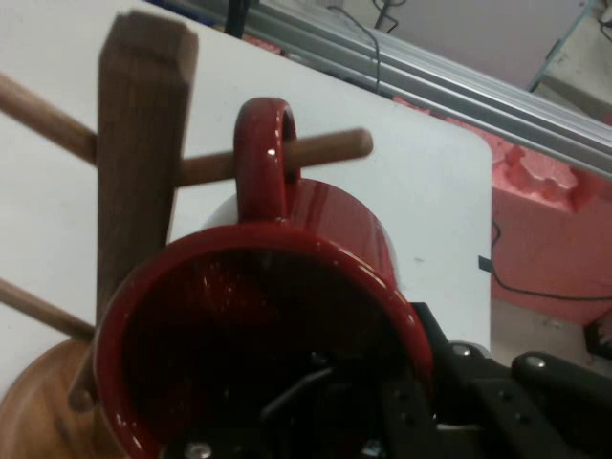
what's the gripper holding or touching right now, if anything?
looks like a mug

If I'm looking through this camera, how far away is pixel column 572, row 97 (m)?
Roughly 2.170m from the viewpoint.

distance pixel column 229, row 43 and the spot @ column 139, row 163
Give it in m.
Just about 0.578m.

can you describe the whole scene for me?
a red mug is up close in front of the camera, with its handle by a peg on a wooden stand. the stand is on a white table, and black gripper parts show at the bottom. past the table there's a metal rail, something pinkish-red and a few dark cables.

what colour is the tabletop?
the tabletop is white.

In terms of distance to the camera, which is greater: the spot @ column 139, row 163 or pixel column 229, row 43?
Pixel column 229, row 43 is the farther one.

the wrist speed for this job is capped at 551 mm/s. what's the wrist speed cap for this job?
551 mm/s

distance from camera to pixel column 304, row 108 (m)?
It's roughly 0.680m from the lens.

